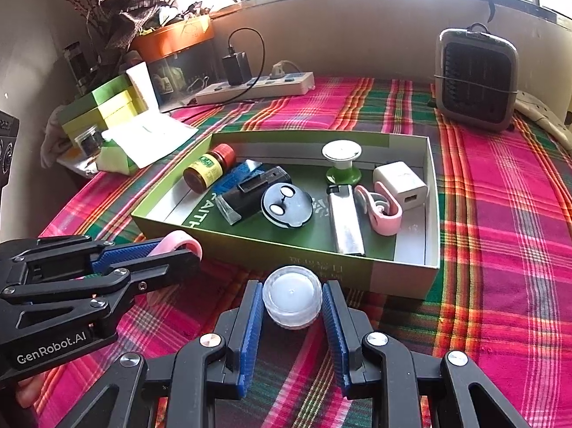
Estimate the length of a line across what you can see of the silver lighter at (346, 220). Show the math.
Actual size ≈ 2.1 cm
Opposite edges: (331, 223), (358, 218)
Size in pixels = sqrt((358 - 331)^2 + (223 - 218)^2) = 27 px
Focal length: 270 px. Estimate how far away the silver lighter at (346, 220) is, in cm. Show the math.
Depth = focal length * actual size / size in pixels = 270 * 2.1 / 27 = 21.0 cm
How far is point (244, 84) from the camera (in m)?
0.502
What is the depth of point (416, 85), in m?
0.432
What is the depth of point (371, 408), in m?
0.114
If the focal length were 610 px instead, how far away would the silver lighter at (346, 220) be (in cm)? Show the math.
Depth = focal length * actual size / size in pixels = 610 * 2.1 / 27 = 47.4 cm
